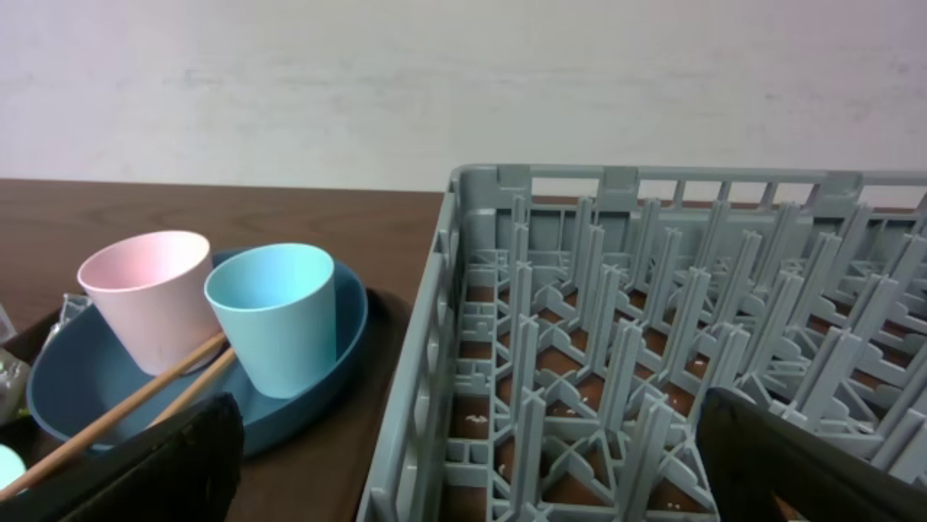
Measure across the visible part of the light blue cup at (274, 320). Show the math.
True span ≈ 6.5 cm
Edge pixels: (232, 343), (333, 290)
Span in the image = sqrt((333 - 232)^2 + (343 - 290)^2) = 114 px
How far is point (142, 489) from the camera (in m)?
0.071
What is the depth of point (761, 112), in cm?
53.3
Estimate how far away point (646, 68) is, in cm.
52.1
